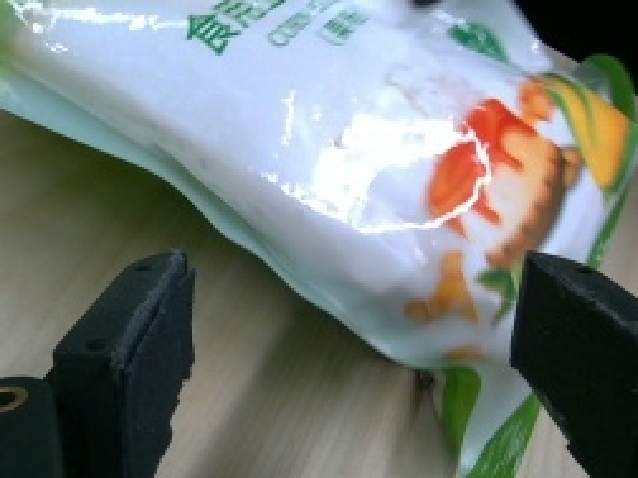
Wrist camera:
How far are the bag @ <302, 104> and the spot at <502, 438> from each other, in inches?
Roughly 3.9in.
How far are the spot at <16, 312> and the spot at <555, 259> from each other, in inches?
Roughly 5.0in.
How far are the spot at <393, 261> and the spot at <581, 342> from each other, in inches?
Roughly 1.9in.
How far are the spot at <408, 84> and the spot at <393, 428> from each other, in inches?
Roughly 3.7in.
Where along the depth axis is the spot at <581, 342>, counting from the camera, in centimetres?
I'd estimate 8.3cm.
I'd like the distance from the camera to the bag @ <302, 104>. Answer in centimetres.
Roughly 13.1cm from the viewpoint.
